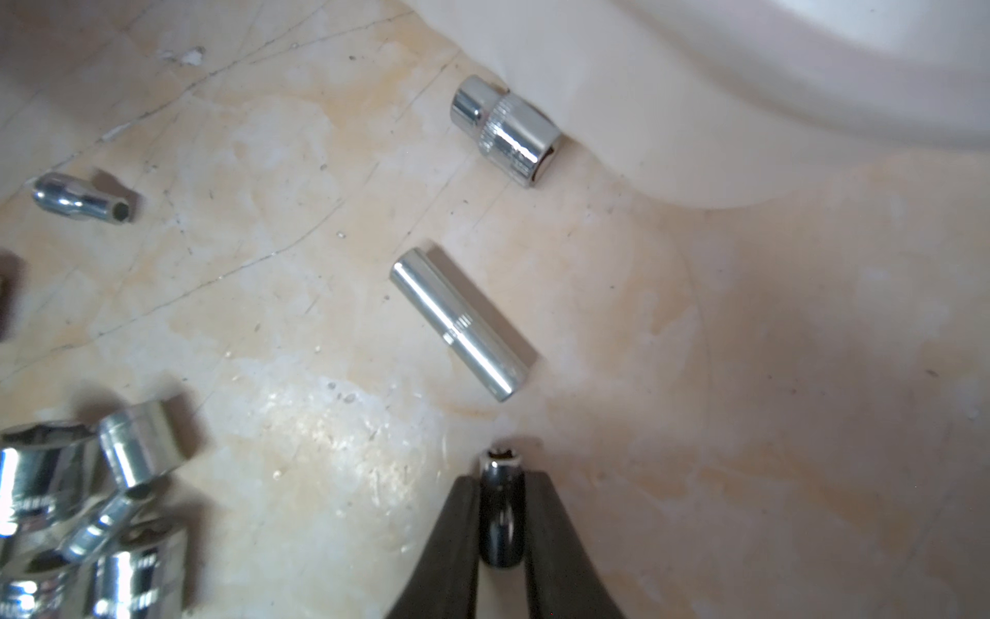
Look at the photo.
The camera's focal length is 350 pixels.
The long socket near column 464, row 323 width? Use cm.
1.1 centimeters
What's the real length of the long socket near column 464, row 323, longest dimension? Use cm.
4.7 centimeters
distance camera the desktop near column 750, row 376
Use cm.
10.2 centimeters
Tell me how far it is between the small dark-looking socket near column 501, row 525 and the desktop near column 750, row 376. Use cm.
8.1 centimeters
